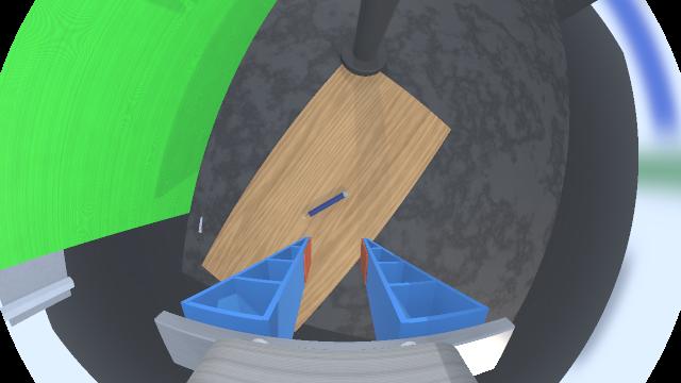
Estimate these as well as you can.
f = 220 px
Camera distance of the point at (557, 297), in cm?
114.2 cm
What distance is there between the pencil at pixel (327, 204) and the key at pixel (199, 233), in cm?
27.0 cm
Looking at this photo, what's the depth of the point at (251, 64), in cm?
37.3 cm
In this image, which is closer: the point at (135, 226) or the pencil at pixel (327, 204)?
The pencil at pixel (327, 204)
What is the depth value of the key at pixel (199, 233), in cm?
38.7 cm
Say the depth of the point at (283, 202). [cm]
39.1 cm
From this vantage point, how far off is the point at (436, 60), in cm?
38.7 cm
